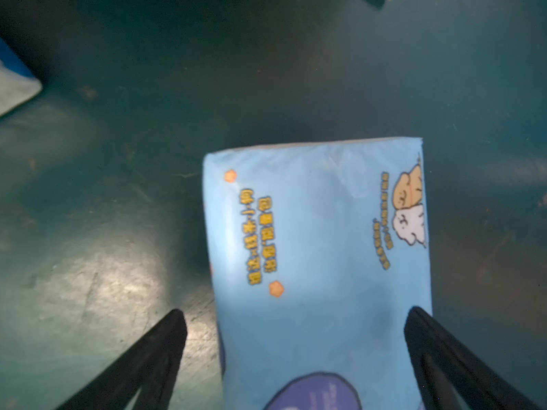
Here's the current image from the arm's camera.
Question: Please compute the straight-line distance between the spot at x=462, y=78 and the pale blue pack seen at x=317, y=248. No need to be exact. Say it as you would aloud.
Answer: Two hundred three millimetres.

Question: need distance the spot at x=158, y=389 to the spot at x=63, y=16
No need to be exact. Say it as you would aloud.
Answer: One hundred sixty millimetres.

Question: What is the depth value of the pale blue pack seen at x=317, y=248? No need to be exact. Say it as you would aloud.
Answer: Eighty-six millimetres.

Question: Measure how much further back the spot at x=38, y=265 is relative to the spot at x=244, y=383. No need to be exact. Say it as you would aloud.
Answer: Thirty-one millimetres.

